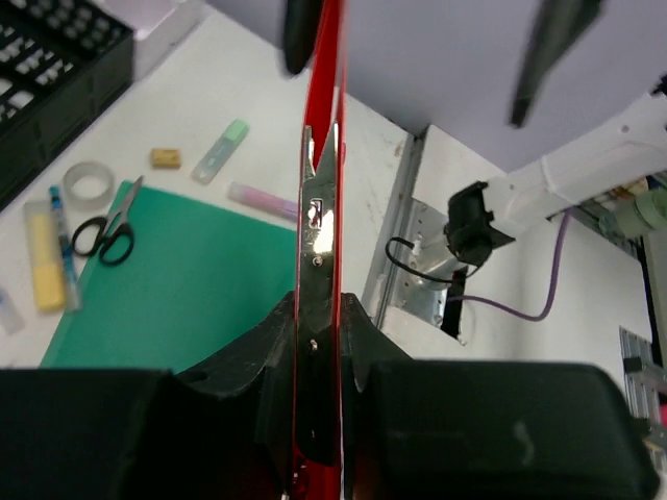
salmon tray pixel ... not in the image
the tape roll located at (89,181) depth from viewpoint ... 443 mm
the spot at pixel (460,127) depth value ... 760 mm
pixel of the yellow highlighter ... (44,255)
